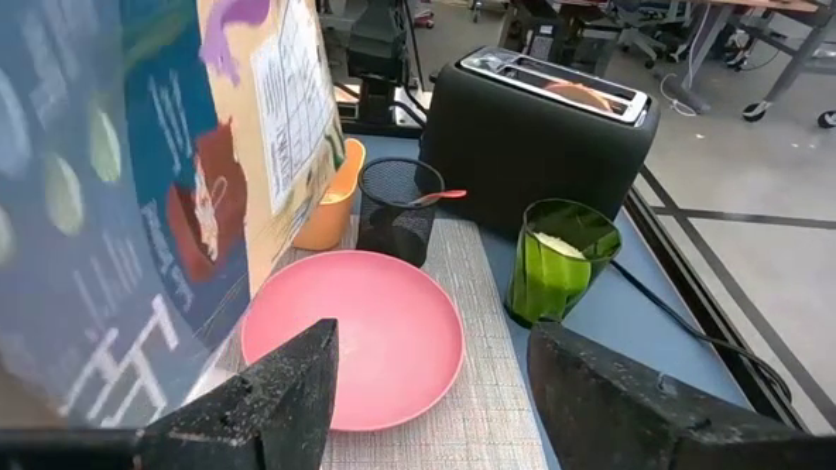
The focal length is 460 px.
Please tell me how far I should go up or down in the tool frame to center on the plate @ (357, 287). down 14.5 cm
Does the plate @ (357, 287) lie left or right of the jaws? left
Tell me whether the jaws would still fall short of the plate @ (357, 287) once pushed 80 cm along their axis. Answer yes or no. no
